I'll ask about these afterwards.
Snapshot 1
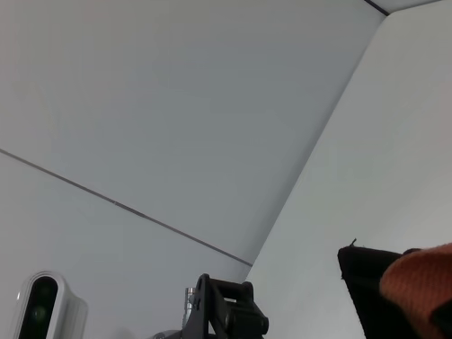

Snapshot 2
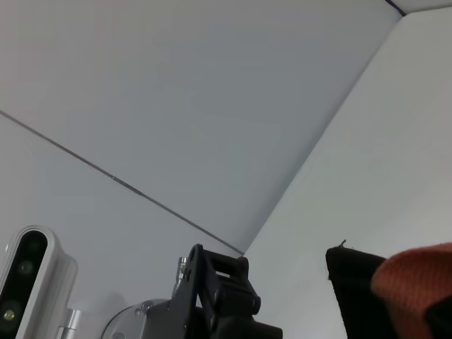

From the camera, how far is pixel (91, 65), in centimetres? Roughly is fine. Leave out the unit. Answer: 67
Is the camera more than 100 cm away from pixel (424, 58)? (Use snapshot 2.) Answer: no
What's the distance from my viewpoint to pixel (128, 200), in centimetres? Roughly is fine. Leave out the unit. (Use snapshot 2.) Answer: 72
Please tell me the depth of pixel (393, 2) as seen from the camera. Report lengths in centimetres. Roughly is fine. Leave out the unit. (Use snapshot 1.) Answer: 71
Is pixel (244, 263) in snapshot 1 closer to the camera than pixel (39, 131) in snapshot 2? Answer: no
